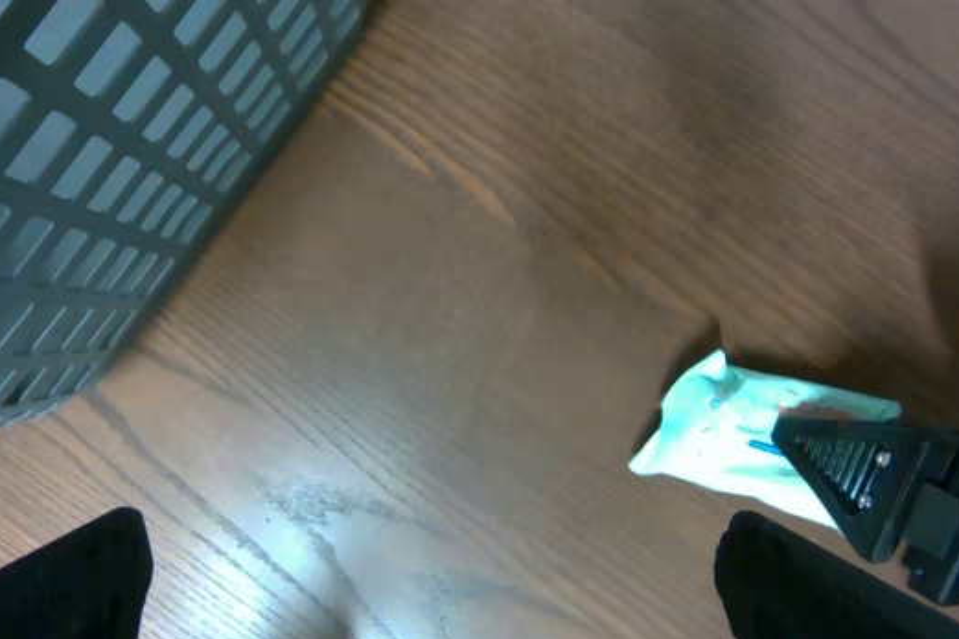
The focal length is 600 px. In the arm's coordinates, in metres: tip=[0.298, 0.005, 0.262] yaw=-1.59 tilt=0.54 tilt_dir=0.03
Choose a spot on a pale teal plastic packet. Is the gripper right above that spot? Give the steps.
Pale teal plastic packet: at (709, 448)
Going straight down, the gripper lands at: (439, 425)
Gap right in the image ≈ 0.154 m
Gap up in the image ≈ -0.009 m
Image right, in the arm's axes = (cos(yaw), sin(yaw)) = (cos(-1.59), sin(-1.59)) = (-0.019, -1.000)
Image up, in the arm's axes = (-sin(yaw), cos(yaw)) = (1.000, -0.019)
Move = gap right · image right + gap up · image up = 0.154 · (-0.019, -1.000) + (-0.009) · (1.000, -0.019) = (-0.012, -0.154) m
New position = tip + move = (0.298, 0.005) + (-0.012, -0.154) = (0.286, -0.149) m
Distance to move = √((-0.012)² + (-0.154)²) = 0.154 m
Lined up (within 0.02 m)? 0.154 ≥ 0.02, so no
